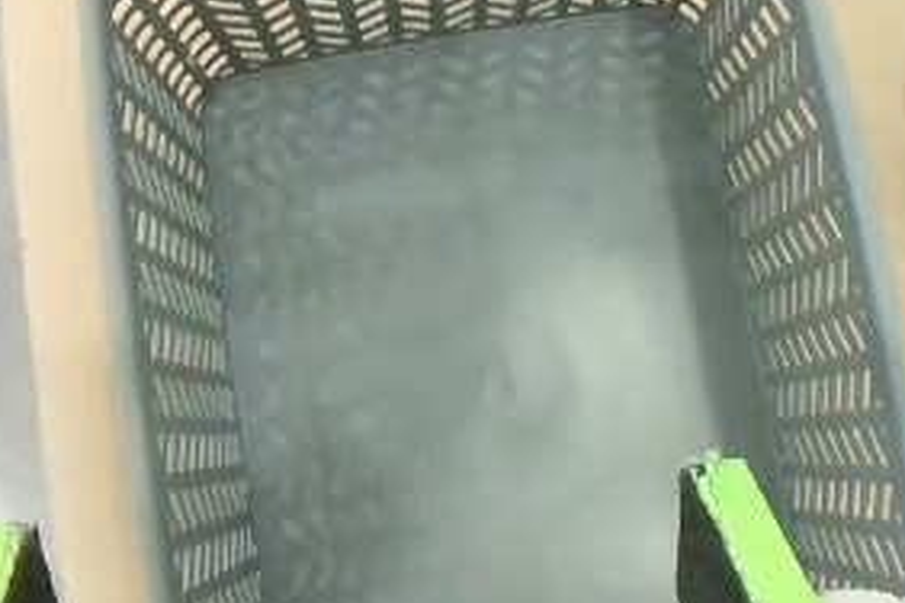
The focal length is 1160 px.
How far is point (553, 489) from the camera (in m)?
0.423
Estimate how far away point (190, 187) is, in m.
0.432
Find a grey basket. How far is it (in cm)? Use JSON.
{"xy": [492, 232], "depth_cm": 44.5}
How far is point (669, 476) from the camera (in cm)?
42.1
